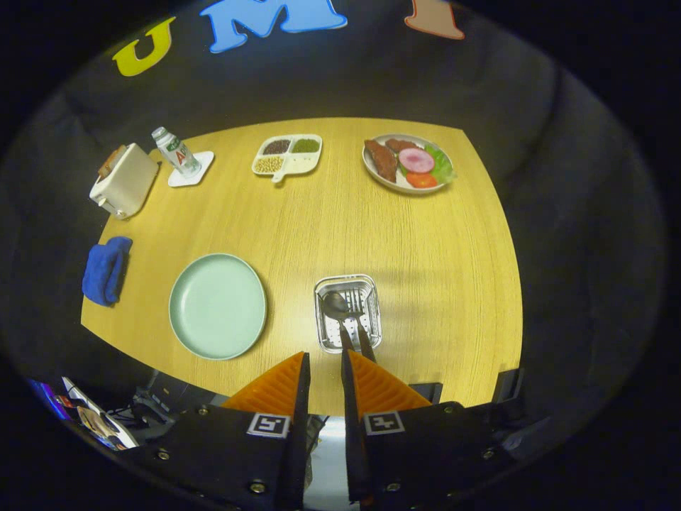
[request] Between the point at 397,218 and the wooden table at 428,284, what's the distance?
[reply] From the point at 397,218 to the wooden table at 428,284 it is 14.3 centimetres.
[request] Tell me which of the wooden table at 428,284 and the point at 231,241 sits nearer to the lens.
[reply] Checking the wooden table at 428,284 against the point at 231,241, the one with less depth is the wooden table at 428,284.
[request] Straight-line distance, the pale green plate at 218,305 to the small bottle at 176,150?
[reply] The pale green plate at 218,305 and the small bottle at 176,150 are 43.9 centimetres apart.
[request] I need the actual distance from the point at 209,296 to the point at 231,241, not the on-screen one.
[reply] The 3D distance between the point at 209,296 and the point at 231,241 comes to 12.6 centimetres.
[request] How far is the point at 197,246 away from the point at 198,365?
[reply] distance from the point at 197,246 to the point at 198,365 is roughly 26.8 centimetres
